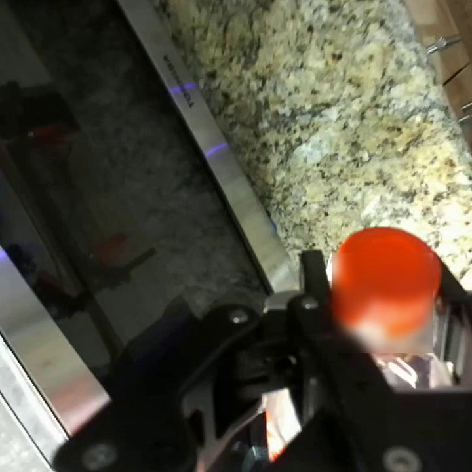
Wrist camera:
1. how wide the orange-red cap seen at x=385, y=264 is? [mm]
That'd be about 32 mm.
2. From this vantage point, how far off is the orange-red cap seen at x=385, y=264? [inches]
The orange-red cap seen at x=385, y=264 sits about 5.8 in away.
